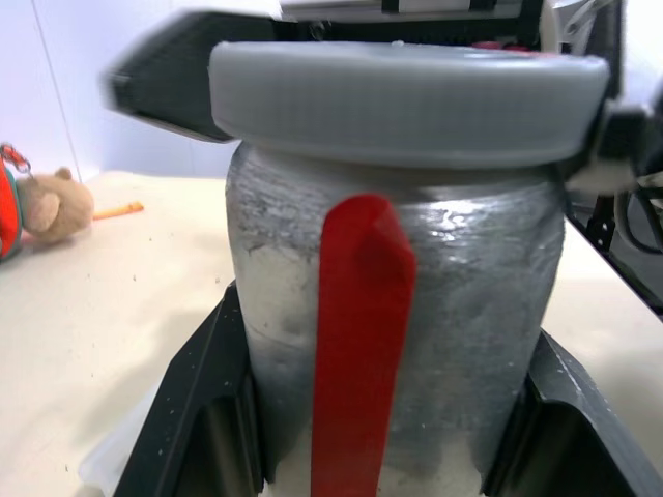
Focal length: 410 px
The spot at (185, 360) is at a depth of 0.065 m.
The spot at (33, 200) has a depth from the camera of 0.410 m.
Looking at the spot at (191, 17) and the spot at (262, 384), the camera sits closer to the spot at (262, 384).
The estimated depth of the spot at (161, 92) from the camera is 0.081 m.
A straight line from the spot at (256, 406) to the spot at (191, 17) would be 0.077 m long.
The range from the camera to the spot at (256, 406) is 0.066 m.
